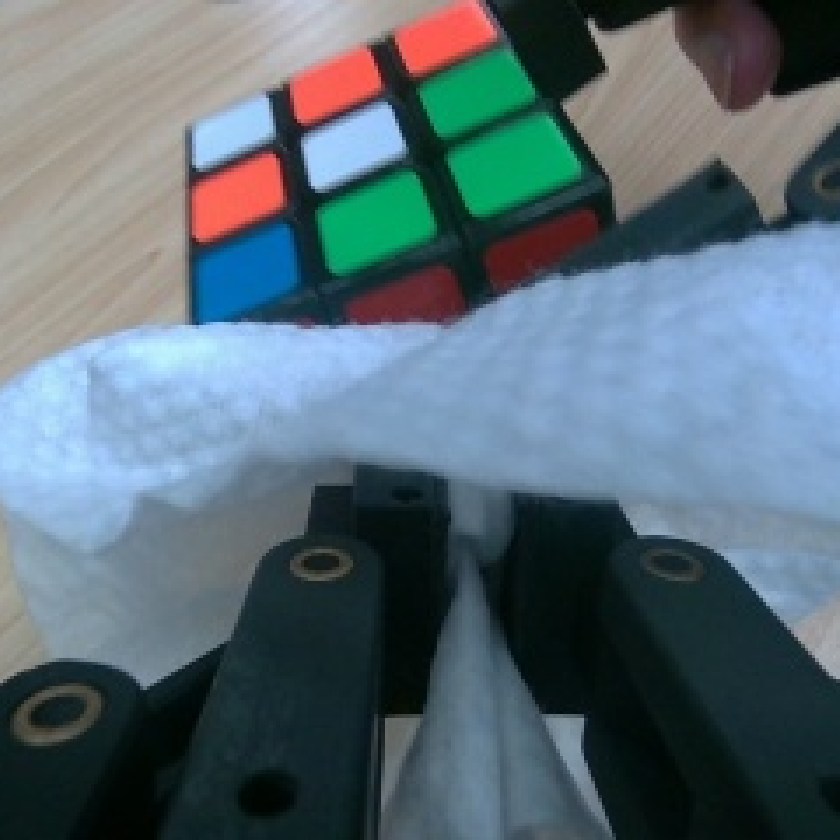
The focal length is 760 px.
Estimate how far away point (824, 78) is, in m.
0.142
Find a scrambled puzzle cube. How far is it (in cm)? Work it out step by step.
Pixel: (400, 183)
Opposite edges: (189, 284), (559, 109)
Span in the image = √((559 - 189)² + (284 - 109)²) = 409 px
Real span ≈ 5.2 cm
Distance = focal length · real span / span in the image = 760 · 5.2 / 409 = 9.7 cm
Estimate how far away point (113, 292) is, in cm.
23.4
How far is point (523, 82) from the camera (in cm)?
10.3
